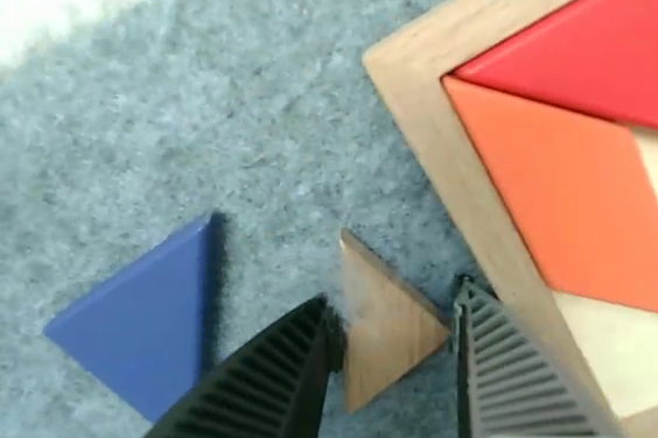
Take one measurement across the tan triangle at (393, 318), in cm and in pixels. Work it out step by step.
Physical span ≈ 2.2 cm
Edges: (346, 319), (443, 317)
Apparent span = √((443 − 346)² + (319 − 317)²) = 97 px
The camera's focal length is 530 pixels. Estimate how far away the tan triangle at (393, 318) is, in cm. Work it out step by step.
Distance = focal length × physical span ÷ apparent span = 530 × 2.2 ÷ 97 = 12.0 cm
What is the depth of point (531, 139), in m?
0.091
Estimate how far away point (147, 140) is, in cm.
10.2
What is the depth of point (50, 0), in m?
0.091
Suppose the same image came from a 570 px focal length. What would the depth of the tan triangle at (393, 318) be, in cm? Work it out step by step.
Distance = focal length × physical span ÷ apparent span = 570 × 2.2 ÷ 97 = 12.9 cm
